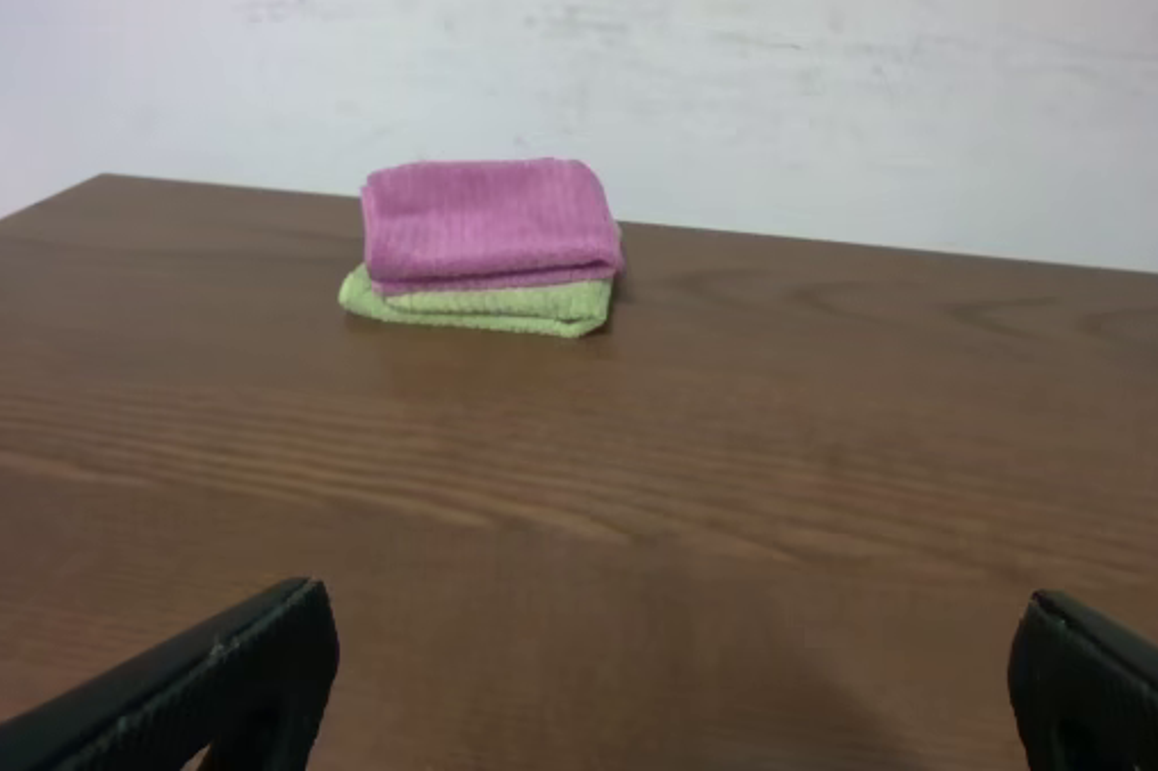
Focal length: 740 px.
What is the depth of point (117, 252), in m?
0.53
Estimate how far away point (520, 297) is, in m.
0.46
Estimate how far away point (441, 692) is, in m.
0.26
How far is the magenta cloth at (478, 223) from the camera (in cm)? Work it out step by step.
Physical span ≈ 15.1 cm
Endpoints: (365, 231), (609, 215)
Span in pixels = √((609 − 365)² + (231 − 215)²) = 245 px
Depth = focal length × physical span / span in pixels = 740 × 15.1 / 245 = 45.6 cm
